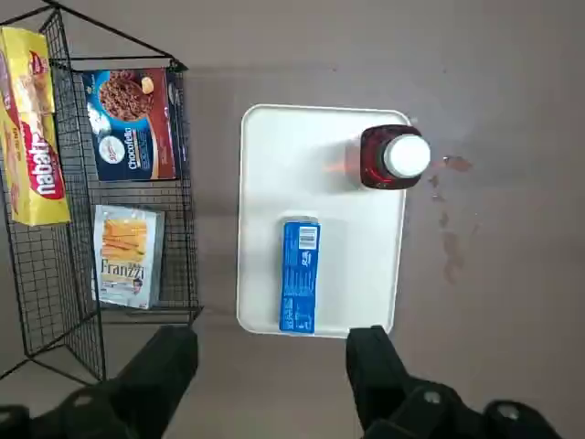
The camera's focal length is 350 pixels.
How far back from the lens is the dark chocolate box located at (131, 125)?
50.6 cm
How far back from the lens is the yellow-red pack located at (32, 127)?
35.5 cm
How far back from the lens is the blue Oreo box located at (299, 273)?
53.5 cm
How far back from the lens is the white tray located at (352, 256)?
59.2 cm
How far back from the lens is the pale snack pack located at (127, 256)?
55.0 cm
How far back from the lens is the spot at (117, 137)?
51.1 cm
